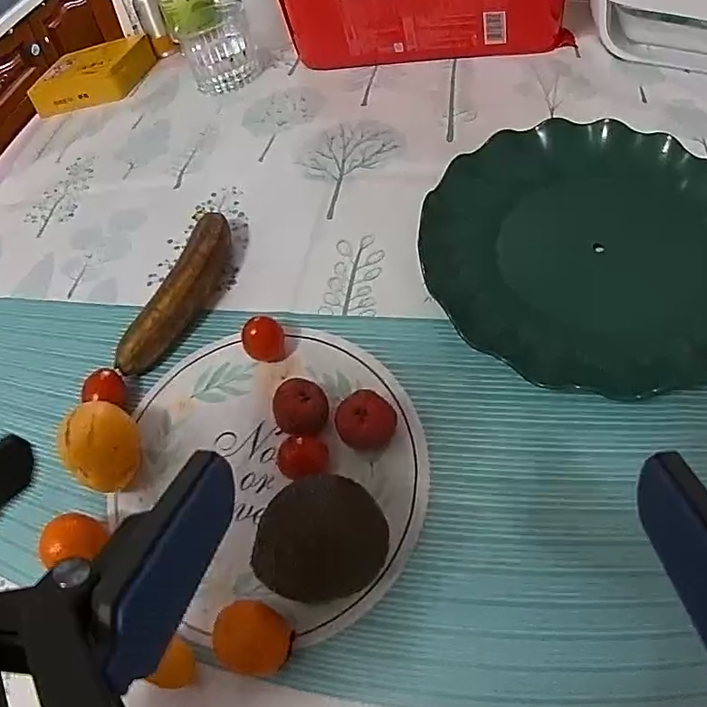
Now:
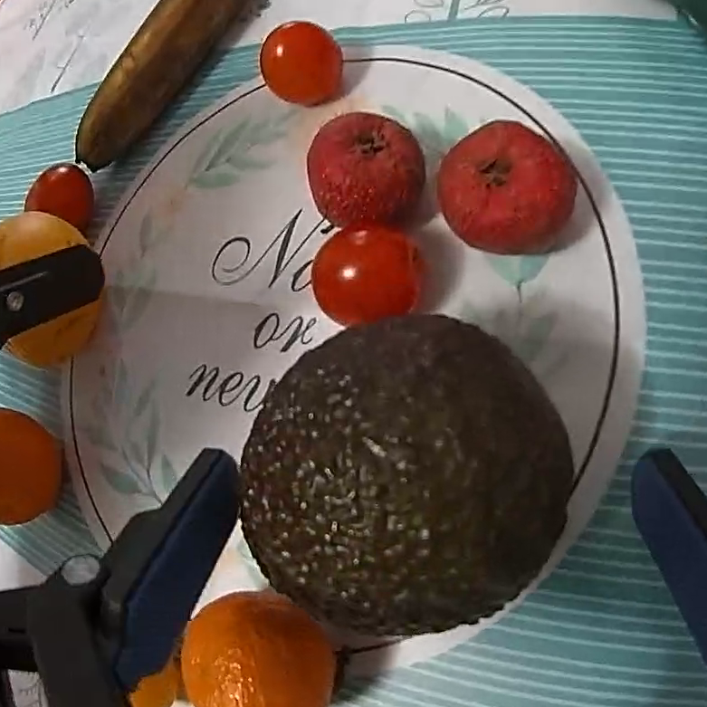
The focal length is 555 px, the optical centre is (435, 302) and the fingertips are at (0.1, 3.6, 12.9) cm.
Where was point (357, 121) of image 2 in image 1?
[297, 384]
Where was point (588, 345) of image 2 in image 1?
[402, 490]
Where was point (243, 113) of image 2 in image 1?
[225, 358]
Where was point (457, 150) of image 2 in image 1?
[344, 402]
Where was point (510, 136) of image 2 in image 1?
[367, 397]
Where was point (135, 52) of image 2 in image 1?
[159, 308]
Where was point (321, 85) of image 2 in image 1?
[274, 353]
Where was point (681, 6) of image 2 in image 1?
[458, 324]
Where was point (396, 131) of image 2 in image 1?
[316, 389]
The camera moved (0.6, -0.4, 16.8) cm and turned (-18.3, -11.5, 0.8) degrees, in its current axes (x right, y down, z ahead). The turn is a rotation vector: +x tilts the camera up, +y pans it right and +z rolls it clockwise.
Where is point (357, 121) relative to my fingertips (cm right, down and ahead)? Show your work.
Same point in image 1: (297, 384)
Lens distortion: too large to triangulate
Estimated depth: about 14.2 cm
Right of the camera: about -2.1 cm
Down from the camera: about -4.8 cm
Offset = (right, down, depth) - fingertips = (-2.1, -4.8, 14.2) - (0.1, 3.6, 12.9) = (-2.2, -8.4, 1.3) cm
Would the fingertips close on that exact spot? no
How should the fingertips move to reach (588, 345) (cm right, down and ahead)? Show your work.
Same point in image 1: (402, 490)
Lens distortion: too large to triangulate
Estimated depth: about 13.2 cm
Right of the camera: about 3.8 cm
Down from the camera: about 1.1 cm
Offset = (right, down, depth) - fingertips = (3.8, 1.1, 13.2) - (0.1, 3.6, 12.9) = (3.7, -2.5, 0.3) cm
Would the fingertips close on that exact spot? no
